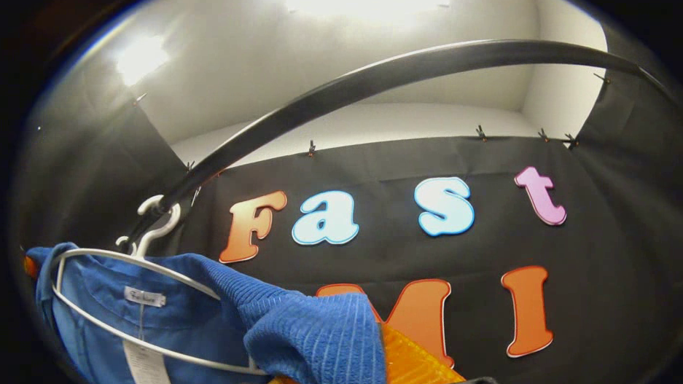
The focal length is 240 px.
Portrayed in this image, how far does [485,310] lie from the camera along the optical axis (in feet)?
1.372

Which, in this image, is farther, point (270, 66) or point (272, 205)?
point (270, 66)

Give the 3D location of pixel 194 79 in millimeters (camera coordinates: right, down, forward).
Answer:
(-1427, -1300, 1675)

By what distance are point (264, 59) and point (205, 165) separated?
1.938 m

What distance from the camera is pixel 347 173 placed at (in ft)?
2.965

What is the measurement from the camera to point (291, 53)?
59.91 inches

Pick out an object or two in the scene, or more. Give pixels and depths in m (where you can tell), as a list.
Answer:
- paper tag (150, 371)
- black rail (365, 87): 0.124 m

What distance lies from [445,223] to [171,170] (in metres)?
1.154

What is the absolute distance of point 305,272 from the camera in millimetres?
643

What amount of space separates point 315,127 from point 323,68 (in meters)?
0.585

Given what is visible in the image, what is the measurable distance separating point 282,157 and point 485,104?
182.5cm

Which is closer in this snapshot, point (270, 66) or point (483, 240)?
point (483, 240)

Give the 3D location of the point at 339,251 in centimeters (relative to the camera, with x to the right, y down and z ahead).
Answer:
(-0.8, 19.6, 66.3)

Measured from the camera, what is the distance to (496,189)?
666 millimetres

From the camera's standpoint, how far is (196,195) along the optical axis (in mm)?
1080

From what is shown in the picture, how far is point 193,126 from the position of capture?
2107mm

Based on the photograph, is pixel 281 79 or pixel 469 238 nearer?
pixel 469 238

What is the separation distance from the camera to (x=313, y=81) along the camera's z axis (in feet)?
5.762
